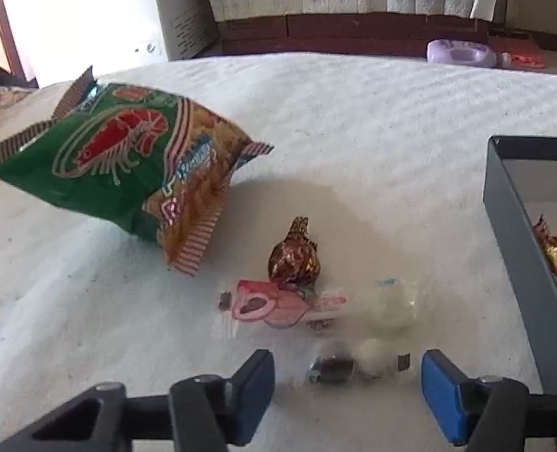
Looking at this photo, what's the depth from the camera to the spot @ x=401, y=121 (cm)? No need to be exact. 32
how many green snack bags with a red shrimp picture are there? just one
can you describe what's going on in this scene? a gripper with two dark fingers is reaching toward a few small wrapped sweets on a white cloth. a green snack bag with a red shrimp on it lies to the left, and part of a dark-sided box or tray shows on the right. some household things, including something purple, are in the background.
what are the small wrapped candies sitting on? a white cloth
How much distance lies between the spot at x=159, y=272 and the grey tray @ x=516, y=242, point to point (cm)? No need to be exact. 18
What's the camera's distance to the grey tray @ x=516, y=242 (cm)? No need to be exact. 18
